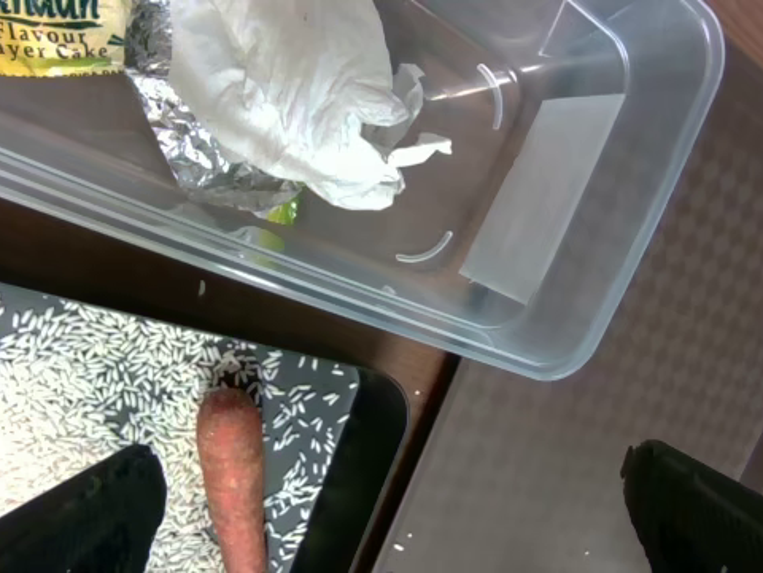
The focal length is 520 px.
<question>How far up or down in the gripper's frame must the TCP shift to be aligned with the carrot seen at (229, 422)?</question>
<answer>down 7.0 cm</answer>
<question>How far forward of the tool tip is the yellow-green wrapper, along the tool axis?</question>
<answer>12.1 cm</answer>
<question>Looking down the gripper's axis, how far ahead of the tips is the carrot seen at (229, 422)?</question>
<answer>9.4 cm</answer>
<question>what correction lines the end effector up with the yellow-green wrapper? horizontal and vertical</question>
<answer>left 11.8 cm; up 7.2 cm</answer>
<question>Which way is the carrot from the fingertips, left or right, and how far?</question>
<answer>left 6.5 cm</answer>
